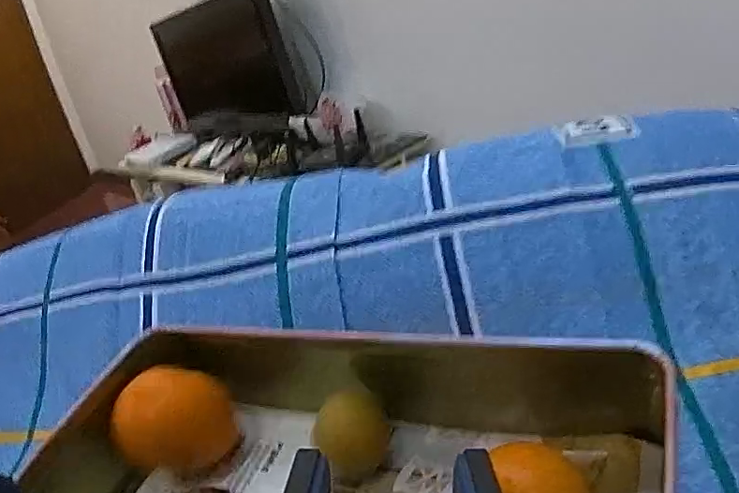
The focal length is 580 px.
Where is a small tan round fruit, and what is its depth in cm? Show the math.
Pixel: (350, 432)
Opposite edges: (331, 395), (373, 472)
Size in the image = √((373 − 331)² + (472 − 395)²) = 88 px
Physical size ≈ 2.9 cm
Depth = focal length × physical size ÷ size in the image = 580 × 2.9 ÷ 88 = 19.1 cm
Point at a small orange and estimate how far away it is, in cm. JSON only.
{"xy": [538, 478], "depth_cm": 13.9}
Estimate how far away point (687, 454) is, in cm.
16.9
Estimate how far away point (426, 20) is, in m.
1.290
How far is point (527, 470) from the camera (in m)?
0.142
